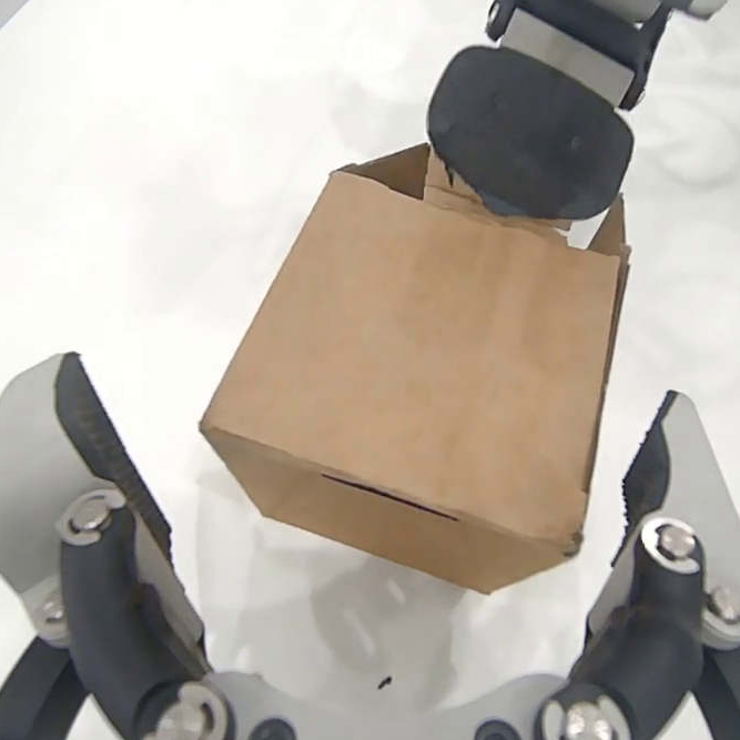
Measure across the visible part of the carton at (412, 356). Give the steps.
Physical span: about 8.3 cm
Edge pixels: (258, 312), (599, 410)
Span in the image = sqrt((599 - 258)^2 + (410 - 312)^2) = 355 px
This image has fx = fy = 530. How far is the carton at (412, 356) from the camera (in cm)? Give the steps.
Distance from the camera = focal length * physical span / span in the image = 530 * 8.3 / 355 = 12.4 cm
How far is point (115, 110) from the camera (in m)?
0.27
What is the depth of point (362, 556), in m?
0.17
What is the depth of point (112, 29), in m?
0.30
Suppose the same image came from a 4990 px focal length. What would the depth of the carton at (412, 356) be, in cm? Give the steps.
Distance from the camera = focal length * physical span / span in the image = 4990 * 8.3 / 355 = 116.7 cm
